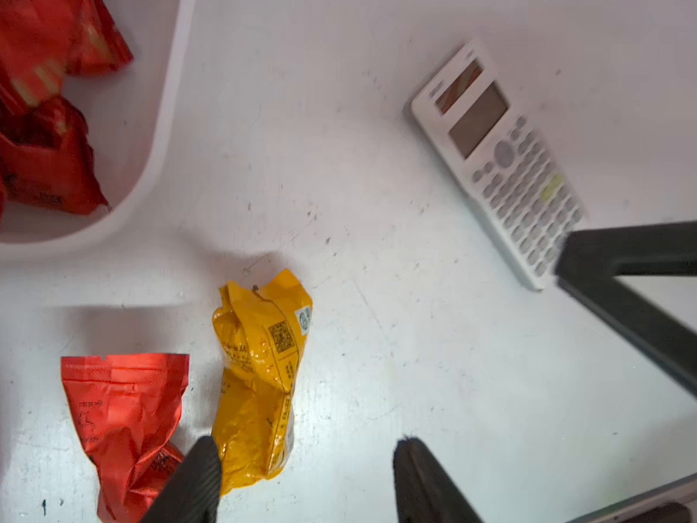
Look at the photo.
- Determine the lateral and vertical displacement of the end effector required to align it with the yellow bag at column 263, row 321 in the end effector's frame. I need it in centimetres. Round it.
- 2 cm left, 3 cm down
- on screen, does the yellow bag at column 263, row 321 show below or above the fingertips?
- above
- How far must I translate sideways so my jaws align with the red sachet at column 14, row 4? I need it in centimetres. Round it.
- 11 cm left
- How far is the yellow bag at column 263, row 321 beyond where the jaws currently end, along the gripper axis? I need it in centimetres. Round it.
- 9 cm
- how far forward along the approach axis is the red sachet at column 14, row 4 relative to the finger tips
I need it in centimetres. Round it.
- 11 cm
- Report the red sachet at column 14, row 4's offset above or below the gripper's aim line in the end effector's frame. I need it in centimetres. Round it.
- 10 cm up
